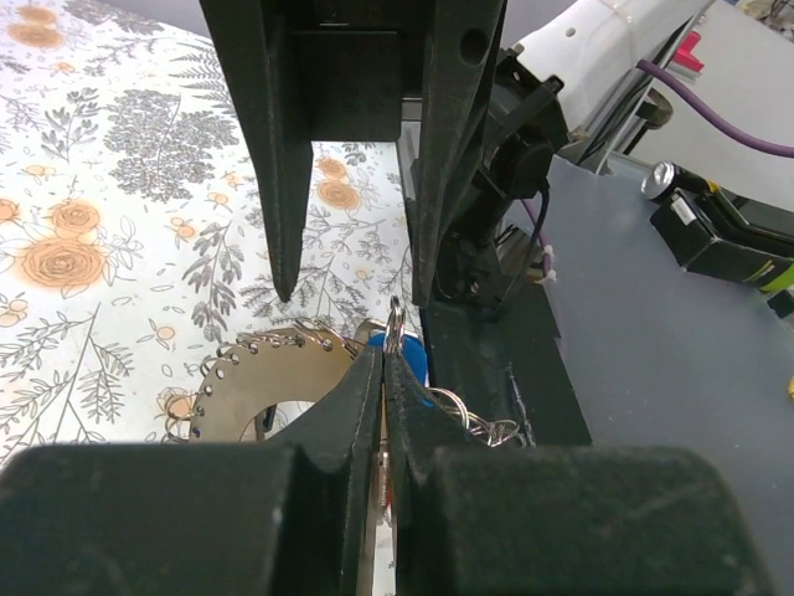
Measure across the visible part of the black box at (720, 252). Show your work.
Real size ≈ 18.8 cm
Edges: (656, 211), (778, 290)
Size in pixels = √((778 - 656)² + (290 - 211)²) = 145 px
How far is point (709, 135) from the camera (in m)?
2.081
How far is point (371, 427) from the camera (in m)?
0.086
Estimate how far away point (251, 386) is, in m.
0.177
